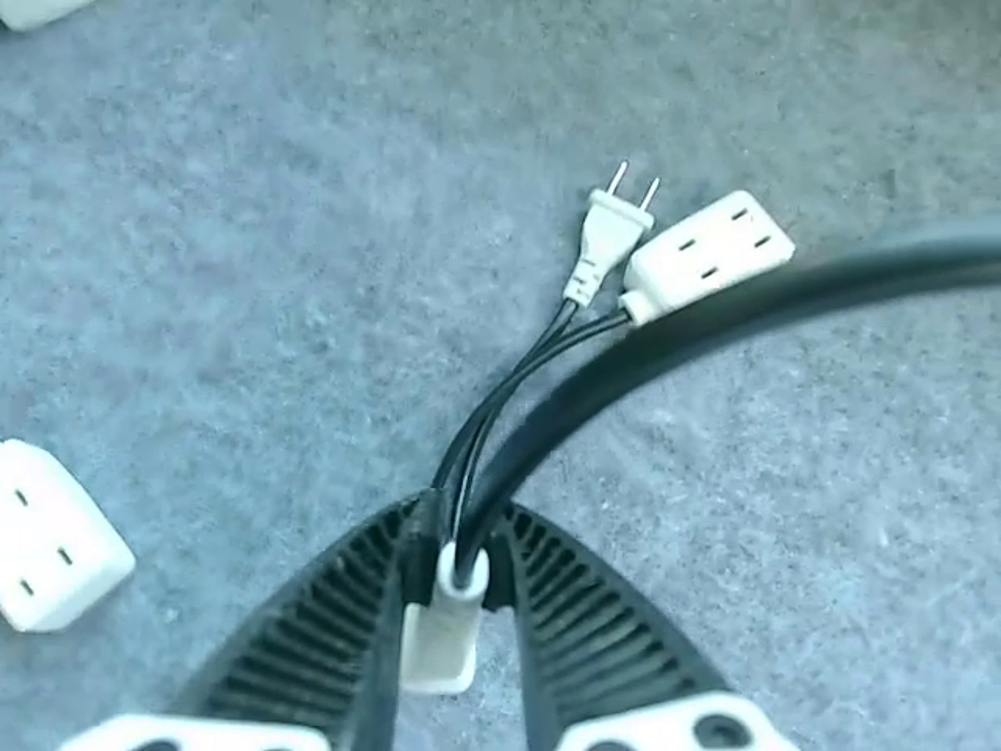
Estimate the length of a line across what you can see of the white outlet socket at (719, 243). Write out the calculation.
True span ≈ 5.2 cm
Endpoints: (624, 285), (773, 221)
Span in pixels = sqrt((773 - 624)^2 + (285 - 221)^2) = 162 px
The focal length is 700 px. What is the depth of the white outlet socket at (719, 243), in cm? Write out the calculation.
Depth = focal length * true span / span in pixels = 700 * 5.2 / 162 = 22.5 cm
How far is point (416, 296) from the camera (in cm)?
24.2
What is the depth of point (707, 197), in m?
0.259
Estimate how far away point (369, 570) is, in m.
0.104
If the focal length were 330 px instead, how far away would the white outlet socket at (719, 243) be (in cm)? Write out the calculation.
Depth = focal length * true span / span in pixels = 330 * 5.2 / 162 = 10.6 cm
